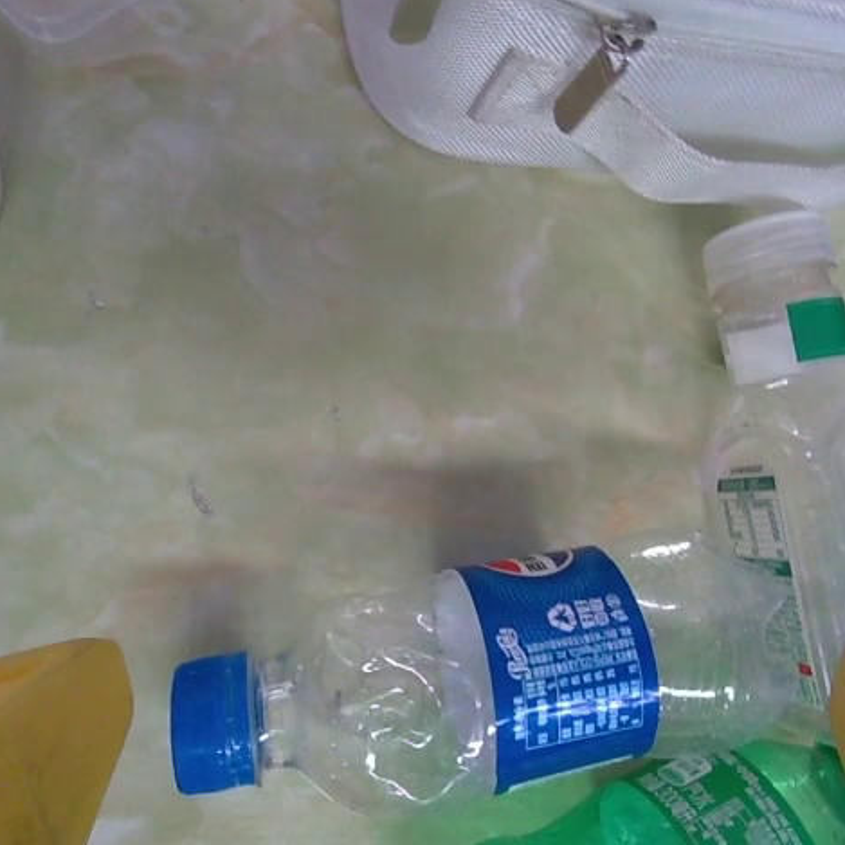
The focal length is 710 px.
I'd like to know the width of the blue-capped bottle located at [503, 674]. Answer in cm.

5

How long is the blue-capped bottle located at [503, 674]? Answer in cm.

16

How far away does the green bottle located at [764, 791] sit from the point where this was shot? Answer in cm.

19

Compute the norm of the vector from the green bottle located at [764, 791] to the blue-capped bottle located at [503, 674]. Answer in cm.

9

